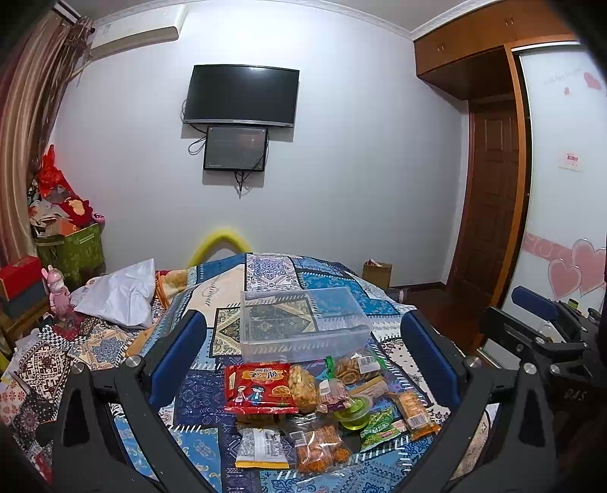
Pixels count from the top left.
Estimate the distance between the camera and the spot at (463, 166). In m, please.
1.82

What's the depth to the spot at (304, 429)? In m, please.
0.25

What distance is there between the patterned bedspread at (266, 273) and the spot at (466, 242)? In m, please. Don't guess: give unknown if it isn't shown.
2.01

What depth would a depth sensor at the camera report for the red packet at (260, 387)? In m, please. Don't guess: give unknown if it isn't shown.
0.28

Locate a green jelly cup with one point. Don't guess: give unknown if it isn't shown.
(355, 412)

